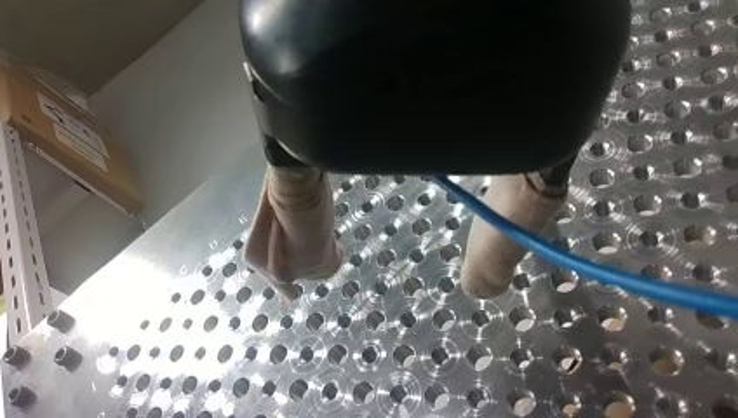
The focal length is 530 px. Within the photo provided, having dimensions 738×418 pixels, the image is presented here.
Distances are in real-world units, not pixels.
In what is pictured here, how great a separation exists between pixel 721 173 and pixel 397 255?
0.395 ft

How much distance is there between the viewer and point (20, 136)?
1.213 m

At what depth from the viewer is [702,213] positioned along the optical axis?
178 millimetres

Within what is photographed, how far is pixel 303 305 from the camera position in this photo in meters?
0.229

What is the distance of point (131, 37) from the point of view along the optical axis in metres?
2.140

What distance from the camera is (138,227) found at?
58.04 inches

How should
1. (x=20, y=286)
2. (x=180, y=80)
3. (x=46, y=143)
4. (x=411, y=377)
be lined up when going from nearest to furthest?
(x=411, y=377) → (x=20, y=286) → (x=46, y=143) → (x=180, y=80)

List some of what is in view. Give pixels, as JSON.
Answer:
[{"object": "blue cable", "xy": [608, 276]}]

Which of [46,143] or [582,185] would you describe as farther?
[46,143]

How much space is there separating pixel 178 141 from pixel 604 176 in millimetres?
1631

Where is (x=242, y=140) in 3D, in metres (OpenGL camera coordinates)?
(-0.379, 0.244, -1.517)

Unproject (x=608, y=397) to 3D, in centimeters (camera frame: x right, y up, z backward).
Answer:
(7.0, -5.2, -16.0)

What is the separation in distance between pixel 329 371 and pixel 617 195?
0.126 metres

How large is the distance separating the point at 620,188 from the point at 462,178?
0.063m

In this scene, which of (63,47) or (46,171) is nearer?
(46,171)

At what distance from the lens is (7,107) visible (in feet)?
4.010

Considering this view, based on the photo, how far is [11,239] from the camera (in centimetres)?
85.1

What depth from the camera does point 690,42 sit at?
218 mm
